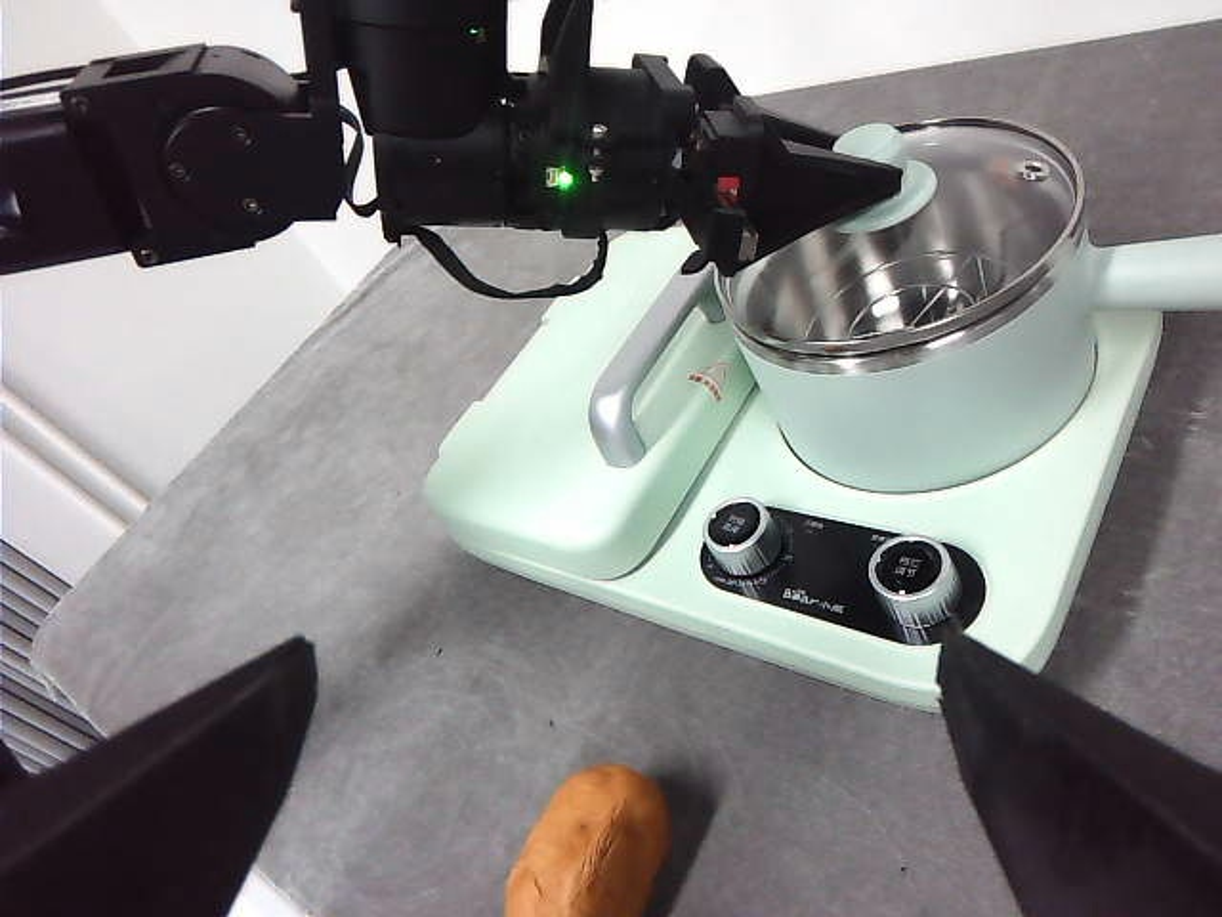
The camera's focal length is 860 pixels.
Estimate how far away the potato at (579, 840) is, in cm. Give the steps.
Physical size: about 6.3 cm
Endpoints: (526, 840), (669, 840)
Size in the image = 669 - 526 = 143 px
Depth = focal length * physical size / size in the image = 860 * 6.3 / 143 = 37.9 cm
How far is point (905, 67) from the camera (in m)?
0.772
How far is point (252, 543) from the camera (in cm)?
73.6
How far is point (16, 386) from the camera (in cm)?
129.1
